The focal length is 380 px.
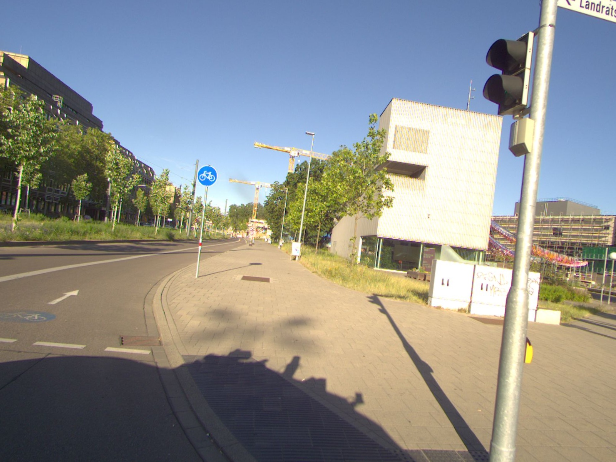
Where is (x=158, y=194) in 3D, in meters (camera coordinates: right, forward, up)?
(-13.56, 35.68, 3.15)

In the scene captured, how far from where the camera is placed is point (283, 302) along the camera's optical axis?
894cm

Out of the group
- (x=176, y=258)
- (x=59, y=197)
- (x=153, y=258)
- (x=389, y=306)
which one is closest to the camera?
(x=389, y=306)

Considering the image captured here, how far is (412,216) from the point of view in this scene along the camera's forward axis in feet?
99.9

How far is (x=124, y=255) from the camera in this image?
55.3ft

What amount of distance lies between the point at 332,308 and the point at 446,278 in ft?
13.1

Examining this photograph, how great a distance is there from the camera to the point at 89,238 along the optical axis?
21.0 metres

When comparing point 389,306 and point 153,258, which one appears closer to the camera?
point 389,306

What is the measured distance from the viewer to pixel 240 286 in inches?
417

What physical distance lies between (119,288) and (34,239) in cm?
966

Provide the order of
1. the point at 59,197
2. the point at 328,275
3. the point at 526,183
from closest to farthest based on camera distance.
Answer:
1. the point at 526,183
2. the point at 328,275
3. the point at 59,197

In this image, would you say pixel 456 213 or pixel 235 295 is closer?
pixel 235 295

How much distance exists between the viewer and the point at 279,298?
930 centimetres

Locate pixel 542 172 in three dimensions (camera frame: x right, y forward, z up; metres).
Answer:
(1.69, 2.63, 0.41)

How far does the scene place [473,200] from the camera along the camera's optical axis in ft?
101

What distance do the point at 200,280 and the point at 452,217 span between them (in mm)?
24869

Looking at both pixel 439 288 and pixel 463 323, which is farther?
pixel 439 288

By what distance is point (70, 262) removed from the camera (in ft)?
39.6

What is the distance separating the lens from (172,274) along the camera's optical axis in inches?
498

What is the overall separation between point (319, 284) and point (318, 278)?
1.97 m

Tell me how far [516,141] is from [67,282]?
9.04 meters

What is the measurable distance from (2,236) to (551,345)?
56.6 ft

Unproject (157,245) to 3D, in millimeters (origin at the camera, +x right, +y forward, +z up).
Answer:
(-10372, 27046, -1017)
